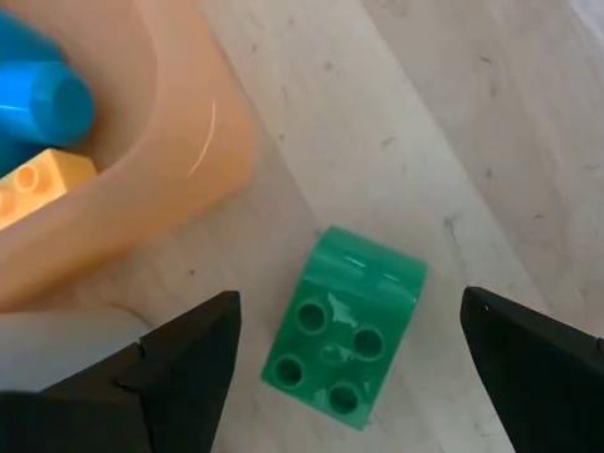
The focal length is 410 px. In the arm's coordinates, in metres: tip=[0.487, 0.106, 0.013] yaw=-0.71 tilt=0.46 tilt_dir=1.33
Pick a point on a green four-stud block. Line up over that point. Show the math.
Green four-stud block: at (344, 329)
Spot straight below the gripper: (349, 301)
Error right in the image ≈ 0.000 m
Error up in the image ≈ -0.006 m
Image right, in the arm's axes = (cos(yaw), sin(yaw)) = (cos(-0.71), sin(-0.71)) = (0.758, -0.652)
Image up, in the arm's axes = (-sin(yaw), cos(yaw)) = (0.652, 0.758)
Move = error right * image right + error up * image up = 0.000 * (0.758, -0.652) + (-0.006) * (0.652, 0.758) = (-0.004, -0.005) m
New position = tip + move = (0.487, 0.106) + (-0.004, -0.005) = (0.483, 0.101) m
Length of the move = sqrt((-0.004)^2 + (-0.005)^2) = 0.006 m
Already lined up (within 0.02 m)? 0.006 < 0.02, so yes
